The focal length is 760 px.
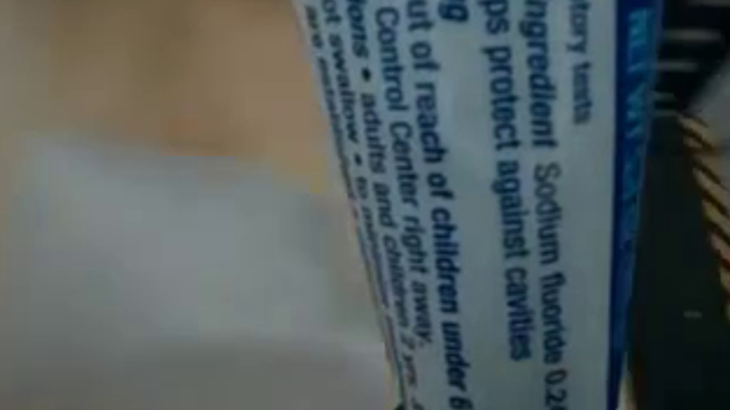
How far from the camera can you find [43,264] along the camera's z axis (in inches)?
17.20

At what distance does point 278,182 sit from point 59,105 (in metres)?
0.14

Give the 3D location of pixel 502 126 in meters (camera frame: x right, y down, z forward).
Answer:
(0.010, -0.005, 0.053)

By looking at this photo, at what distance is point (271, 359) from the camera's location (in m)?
0.41

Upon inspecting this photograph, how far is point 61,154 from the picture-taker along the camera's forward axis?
472 millimetres

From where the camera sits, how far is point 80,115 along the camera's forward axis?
19.16 inches

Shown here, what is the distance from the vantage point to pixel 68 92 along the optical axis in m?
0.49

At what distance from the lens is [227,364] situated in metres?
0.41

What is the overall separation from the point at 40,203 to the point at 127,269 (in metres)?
0.07

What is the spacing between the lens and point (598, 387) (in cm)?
6.1

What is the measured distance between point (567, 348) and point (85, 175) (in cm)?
44.6

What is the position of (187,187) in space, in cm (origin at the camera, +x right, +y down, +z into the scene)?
(-10.4, -0.9, 46.4)

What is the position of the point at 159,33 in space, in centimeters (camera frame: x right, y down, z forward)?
(-13.2, -11.0, 51.9)

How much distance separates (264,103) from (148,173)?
85 mm

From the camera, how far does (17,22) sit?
519mm

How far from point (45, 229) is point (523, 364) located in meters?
0.43

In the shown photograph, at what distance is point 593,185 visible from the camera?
55 millimetres

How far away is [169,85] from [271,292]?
0.16 meters
